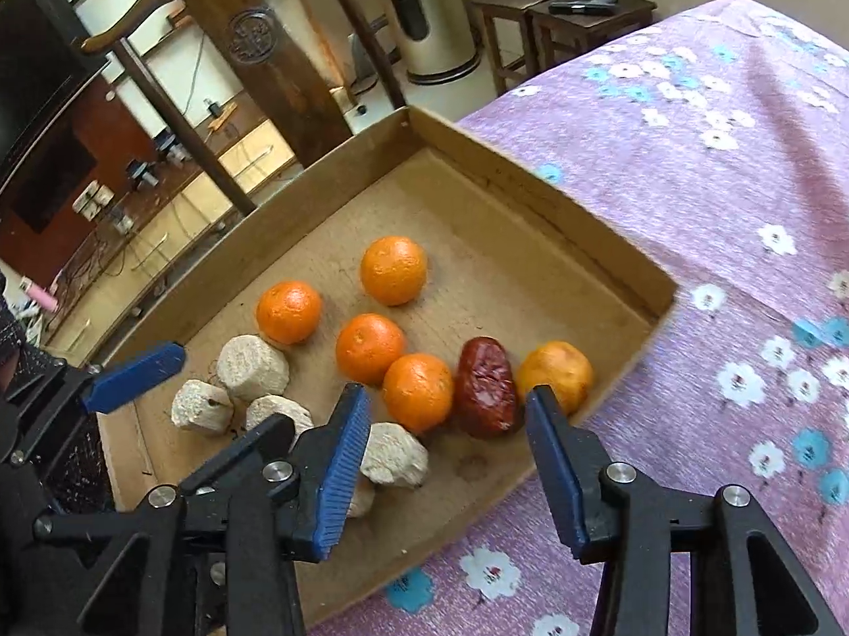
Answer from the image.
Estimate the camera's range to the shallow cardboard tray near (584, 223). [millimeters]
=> 184
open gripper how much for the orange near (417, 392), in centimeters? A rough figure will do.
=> 3
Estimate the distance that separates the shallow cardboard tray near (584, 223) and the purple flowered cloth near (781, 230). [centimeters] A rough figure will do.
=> 15
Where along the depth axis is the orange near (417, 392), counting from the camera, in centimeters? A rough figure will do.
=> 16
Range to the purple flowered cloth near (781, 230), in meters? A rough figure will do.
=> 0.19
